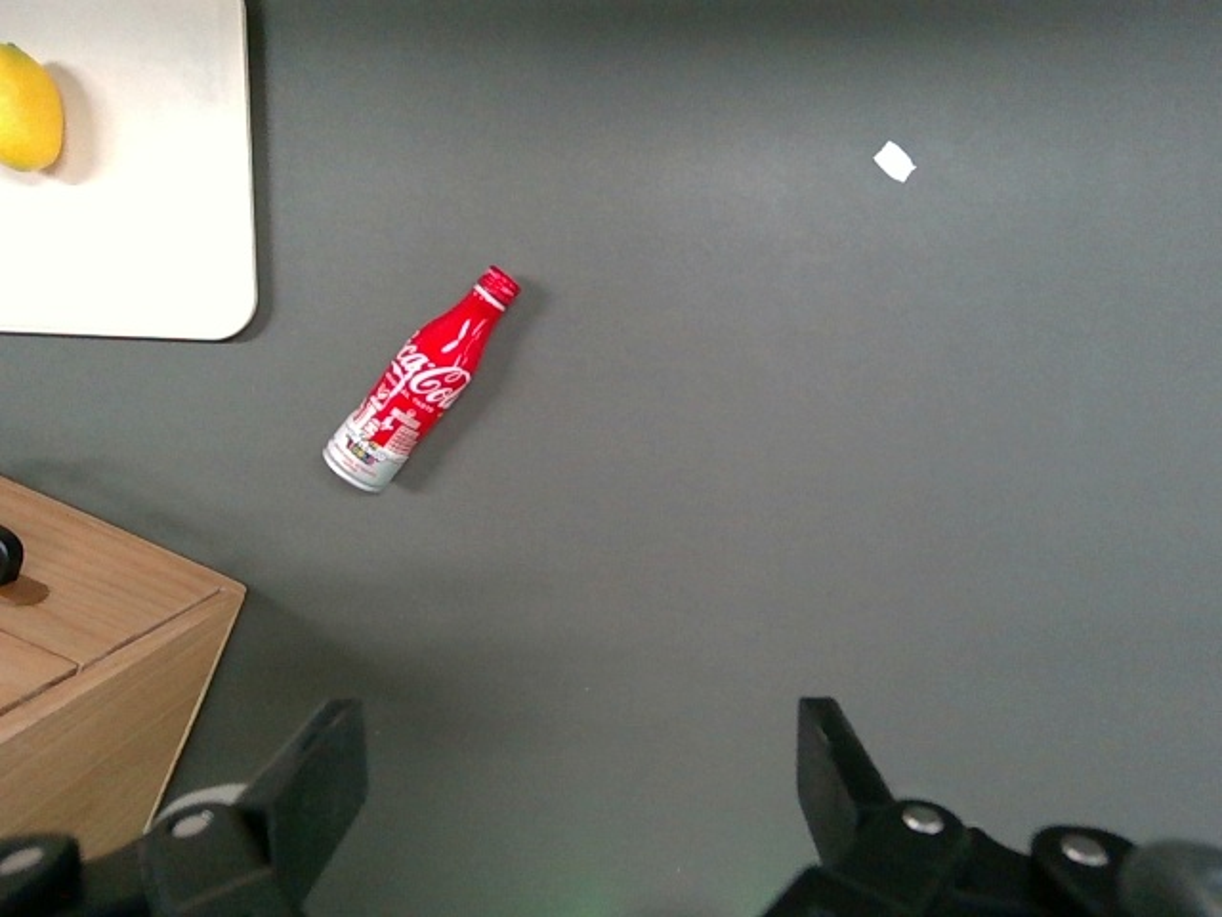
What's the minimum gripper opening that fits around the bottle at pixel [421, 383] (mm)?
50
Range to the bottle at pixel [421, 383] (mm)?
517
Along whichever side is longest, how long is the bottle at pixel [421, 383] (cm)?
19.2
